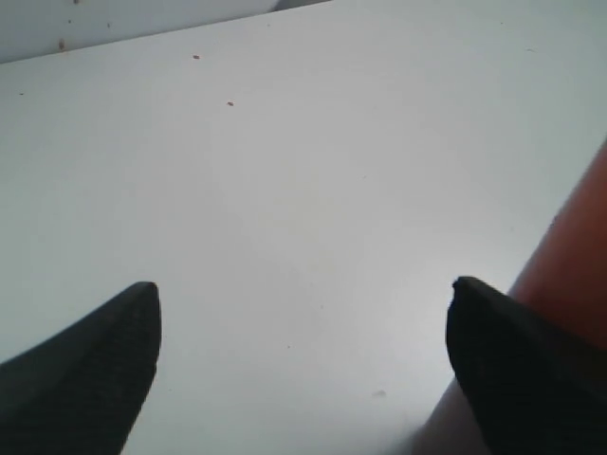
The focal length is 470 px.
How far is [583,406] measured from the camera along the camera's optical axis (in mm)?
70

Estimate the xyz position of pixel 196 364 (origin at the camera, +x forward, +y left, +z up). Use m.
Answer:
(0.180, 0.040, -0.061)

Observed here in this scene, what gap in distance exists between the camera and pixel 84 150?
9.53 inches

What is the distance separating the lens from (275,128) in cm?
27.8

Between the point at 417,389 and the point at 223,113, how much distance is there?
0.601 ft

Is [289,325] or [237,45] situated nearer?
[289,325]

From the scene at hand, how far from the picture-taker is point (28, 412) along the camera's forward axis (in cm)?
6.4

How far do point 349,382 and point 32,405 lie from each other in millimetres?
139

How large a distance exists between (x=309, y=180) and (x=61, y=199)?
122 millimetres

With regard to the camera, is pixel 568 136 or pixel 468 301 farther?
pixel 568 136

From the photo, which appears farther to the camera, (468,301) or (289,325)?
(289,325)

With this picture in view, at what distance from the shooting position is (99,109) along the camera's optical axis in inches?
10.38

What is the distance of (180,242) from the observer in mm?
215

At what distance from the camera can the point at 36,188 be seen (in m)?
0.222

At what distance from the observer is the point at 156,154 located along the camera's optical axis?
248 millimetres

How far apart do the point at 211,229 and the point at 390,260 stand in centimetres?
8.8

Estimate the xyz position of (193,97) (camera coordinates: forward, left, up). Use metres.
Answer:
(0.284, 0.066, 0.066)
